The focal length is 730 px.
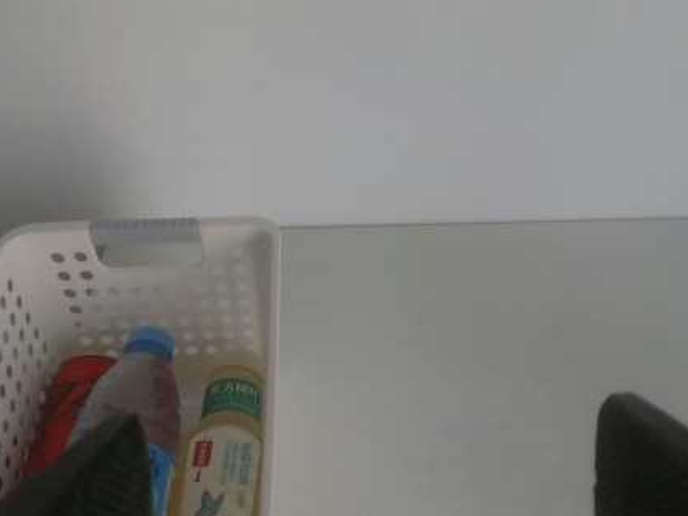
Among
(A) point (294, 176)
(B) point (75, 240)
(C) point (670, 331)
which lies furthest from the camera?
(A) point (294, 176)

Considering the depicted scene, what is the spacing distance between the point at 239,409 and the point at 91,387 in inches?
4.09

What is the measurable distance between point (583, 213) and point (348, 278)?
0.239 m

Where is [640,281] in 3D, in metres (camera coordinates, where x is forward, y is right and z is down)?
(0.642, 0.260, 0.021)

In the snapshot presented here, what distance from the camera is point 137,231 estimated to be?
49.0cm

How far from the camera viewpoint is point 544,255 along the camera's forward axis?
0.672m

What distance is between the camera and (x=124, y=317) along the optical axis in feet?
1.753

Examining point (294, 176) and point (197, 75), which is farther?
point (294, 176)

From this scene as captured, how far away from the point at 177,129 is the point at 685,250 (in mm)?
467

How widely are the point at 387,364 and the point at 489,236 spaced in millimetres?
187

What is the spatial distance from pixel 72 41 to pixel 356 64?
0.719 feet

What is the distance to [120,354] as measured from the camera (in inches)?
22.05

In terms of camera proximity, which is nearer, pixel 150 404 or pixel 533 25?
pixel 150 404

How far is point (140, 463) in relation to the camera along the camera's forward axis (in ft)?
0.369

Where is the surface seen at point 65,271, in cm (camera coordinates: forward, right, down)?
(51.1, -19.1, 1.0)

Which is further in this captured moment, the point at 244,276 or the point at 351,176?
the point at 351,176

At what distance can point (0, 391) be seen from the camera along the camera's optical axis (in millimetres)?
461

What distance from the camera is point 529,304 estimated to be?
0.627 m

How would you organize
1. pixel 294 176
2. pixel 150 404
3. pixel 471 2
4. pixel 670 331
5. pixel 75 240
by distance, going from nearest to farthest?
1. pixel 150 404
2. pixel 75 240
3. pixel 471 2
4. pixel 670 331
5. pixel 294 176

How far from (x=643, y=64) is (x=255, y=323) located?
1.224 ft

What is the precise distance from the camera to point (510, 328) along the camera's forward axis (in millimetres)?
608

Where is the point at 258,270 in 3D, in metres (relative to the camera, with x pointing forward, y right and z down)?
(0.500, -0.058, 0.008)

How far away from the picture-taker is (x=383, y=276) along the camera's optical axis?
25.96 inches
